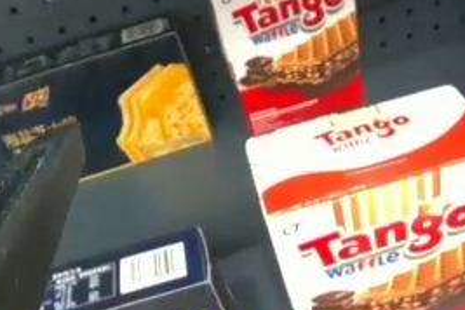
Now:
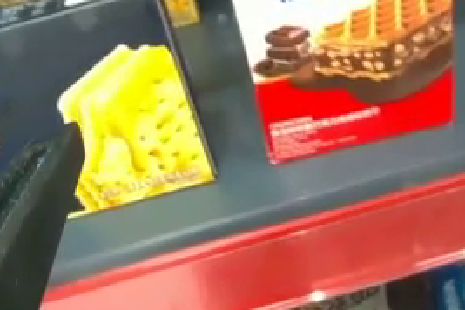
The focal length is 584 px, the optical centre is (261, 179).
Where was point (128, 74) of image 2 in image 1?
out of view
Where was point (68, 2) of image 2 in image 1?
[124, 284]
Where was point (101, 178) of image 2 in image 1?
out of view
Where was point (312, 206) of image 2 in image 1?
out of view
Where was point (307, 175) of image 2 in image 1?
out of view
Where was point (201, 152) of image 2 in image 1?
out of view
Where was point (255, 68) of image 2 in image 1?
out of view
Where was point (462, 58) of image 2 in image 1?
out of view
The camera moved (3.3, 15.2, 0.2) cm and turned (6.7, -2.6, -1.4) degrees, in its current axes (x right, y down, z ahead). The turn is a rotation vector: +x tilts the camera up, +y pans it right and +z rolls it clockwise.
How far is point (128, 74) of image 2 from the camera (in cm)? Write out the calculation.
Match in image 1: out of view, so can't triangulate
Depth ≈ 26.3 cm
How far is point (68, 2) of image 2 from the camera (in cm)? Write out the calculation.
Match in image 1: (124, 284)
Lens distortion: small
With the camera's turn undone = (124, 284) rotated by (-6.7, 2.6, 1.4) degrees = (145, 352)
Disparity in y = 352 − 2 = 350 px
Pixels from centre = 352 − 179 = 173 px
Depth = (focal length × move down − pixels from centre × move ahead) / disparity = (584 × 15.2 − 173 × 0.2) / 350 = (8876.8 − 34.6) / 350 = 8842.2 / 350 = 25.3 cm
